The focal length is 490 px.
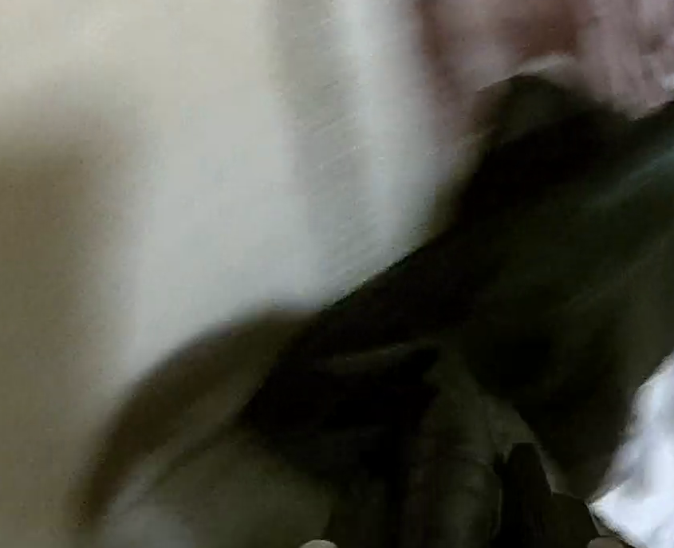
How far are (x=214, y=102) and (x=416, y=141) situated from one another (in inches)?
2.73

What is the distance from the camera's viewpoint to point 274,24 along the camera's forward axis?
130mm

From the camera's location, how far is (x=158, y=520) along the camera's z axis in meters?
0.131

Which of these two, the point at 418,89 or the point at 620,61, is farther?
the point at 620,61

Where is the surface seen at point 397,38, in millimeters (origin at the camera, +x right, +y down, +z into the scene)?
(16, -79, 150)

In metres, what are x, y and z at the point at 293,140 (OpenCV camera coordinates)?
(-0.014, -0.039, 0.139)

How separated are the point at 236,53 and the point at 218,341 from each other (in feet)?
0.267

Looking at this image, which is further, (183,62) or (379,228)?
(379,228)

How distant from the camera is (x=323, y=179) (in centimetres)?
14.5

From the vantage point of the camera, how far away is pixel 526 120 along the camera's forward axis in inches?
7.16

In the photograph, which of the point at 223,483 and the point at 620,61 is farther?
the point at 620,61

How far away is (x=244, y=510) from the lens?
14.7cm

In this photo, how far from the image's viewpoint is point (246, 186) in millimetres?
134

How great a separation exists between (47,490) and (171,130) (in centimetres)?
10.4

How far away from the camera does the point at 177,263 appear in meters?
0.127

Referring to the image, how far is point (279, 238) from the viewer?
0.464 feet

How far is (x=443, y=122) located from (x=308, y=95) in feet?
0.172

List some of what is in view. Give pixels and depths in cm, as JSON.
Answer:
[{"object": "dark green-black garment", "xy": [552, 266], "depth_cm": 14.6}]
